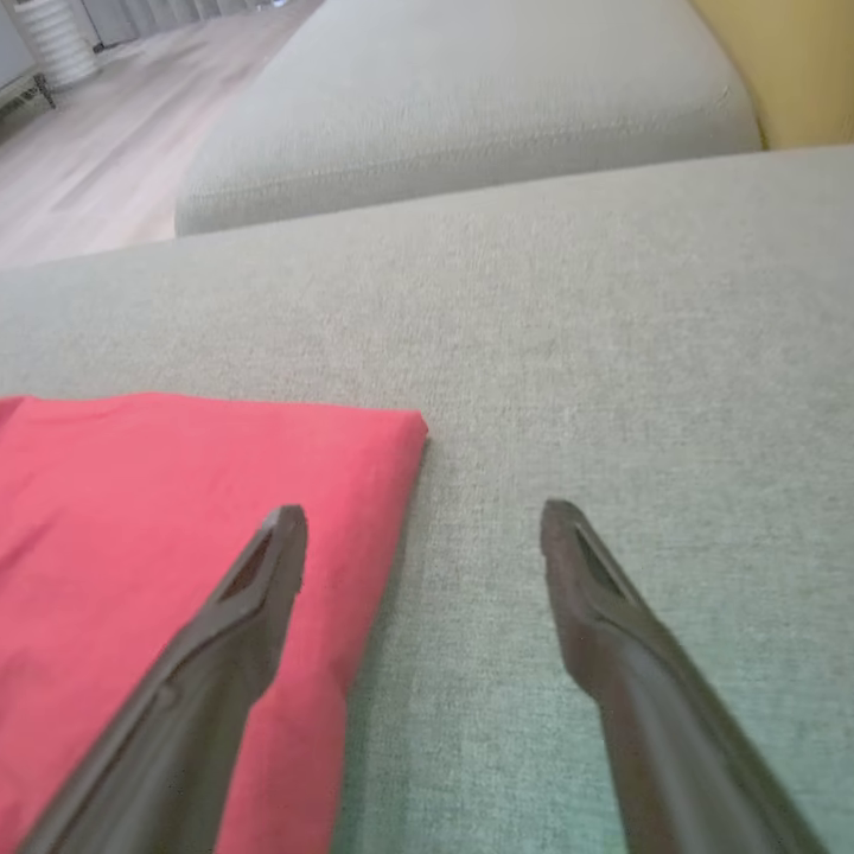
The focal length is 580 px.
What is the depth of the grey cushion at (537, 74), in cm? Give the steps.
True size ≈ 49.6 cm
Edge pixels: (221, 122), (719, 48)
Size in the image = √((719 − 221)² + (122 − 48)²) = 503 px
Distance from the camera = focal length × true size / size in the image = 580 × 49.6 / 503 = 57.2 cm
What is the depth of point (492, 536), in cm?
17.9
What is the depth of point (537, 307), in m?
0.244
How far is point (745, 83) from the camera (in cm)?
51.1
